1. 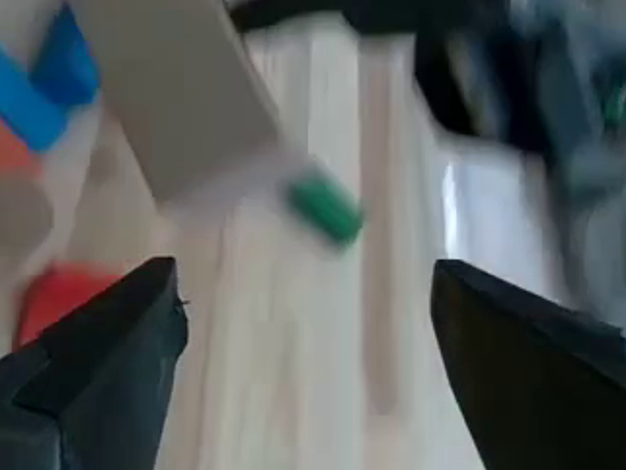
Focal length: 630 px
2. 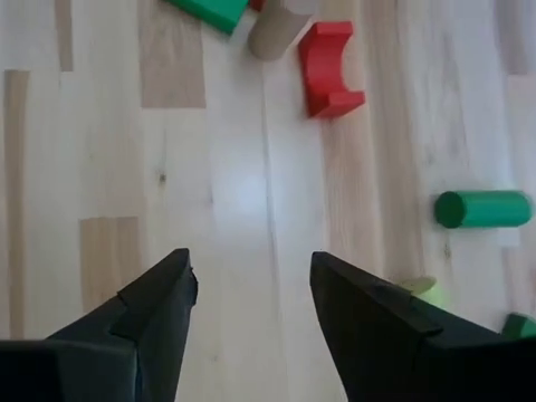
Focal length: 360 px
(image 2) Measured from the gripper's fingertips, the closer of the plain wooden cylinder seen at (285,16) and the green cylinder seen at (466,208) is the plain wooden cylinder.
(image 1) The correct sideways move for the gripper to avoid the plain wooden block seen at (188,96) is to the right.
